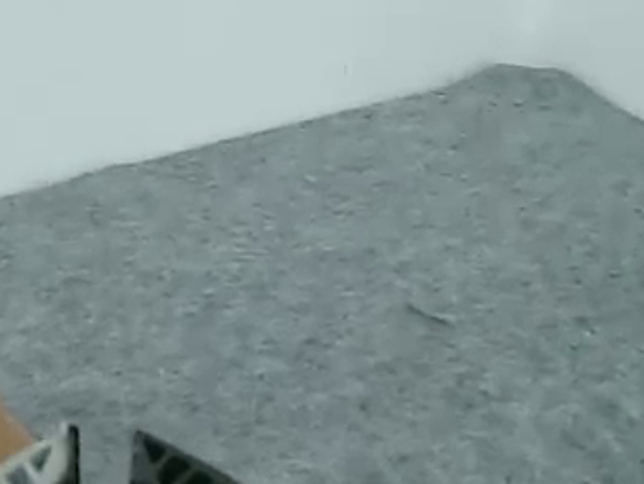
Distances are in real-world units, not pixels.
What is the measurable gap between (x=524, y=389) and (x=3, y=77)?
326 millimetres

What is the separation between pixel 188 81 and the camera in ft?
1.979

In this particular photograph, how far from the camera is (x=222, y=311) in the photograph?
0.463 meters

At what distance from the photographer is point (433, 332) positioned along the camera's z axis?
1.570 ft

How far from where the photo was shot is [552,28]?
0.782 meters

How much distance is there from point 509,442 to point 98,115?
314 mm

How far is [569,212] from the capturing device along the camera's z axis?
58.7 cm

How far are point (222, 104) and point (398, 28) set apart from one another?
14.7cm

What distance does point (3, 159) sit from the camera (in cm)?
55.6

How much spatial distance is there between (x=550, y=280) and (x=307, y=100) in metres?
0.228

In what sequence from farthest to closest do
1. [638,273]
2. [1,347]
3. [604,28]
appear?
[604,28]
[638,273]
[1,347]

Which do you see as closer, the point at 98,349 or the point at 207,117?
the point at 98,349

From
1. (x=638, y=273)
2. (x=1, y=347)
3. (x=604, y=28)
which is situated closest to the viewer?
(x=1, y=347)

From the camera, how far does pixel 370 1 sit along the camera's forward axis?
66.4 cm

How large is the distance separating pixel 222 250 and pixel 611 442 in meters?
0.206

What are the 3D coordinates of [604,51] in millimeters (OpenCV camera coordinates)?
(207, -140, 757)

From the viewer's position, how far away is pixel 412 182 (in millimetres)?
576

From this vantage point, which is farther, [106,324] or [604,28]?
[604,28]

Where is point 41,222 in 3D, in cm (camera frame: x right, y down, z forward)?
(-15.0, -1.1, 49.6)

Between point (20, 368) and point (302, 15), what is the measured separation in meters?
0.327

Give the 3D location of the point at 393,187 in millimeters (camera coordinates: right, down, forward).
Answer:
(41, -32, 574)

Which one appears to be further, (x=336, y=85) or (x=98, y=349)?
(x=336, y=85)

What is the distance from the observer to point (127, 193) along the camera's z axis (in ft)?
1.728
